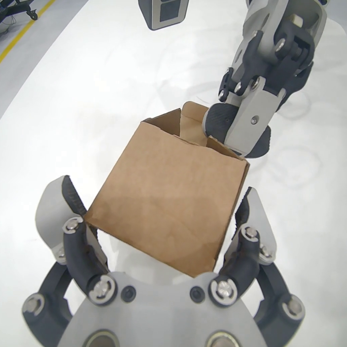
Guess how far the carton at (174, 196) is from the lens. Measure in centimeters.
9.8 cm
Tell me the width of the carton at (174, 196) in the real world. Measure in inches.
3.2 in
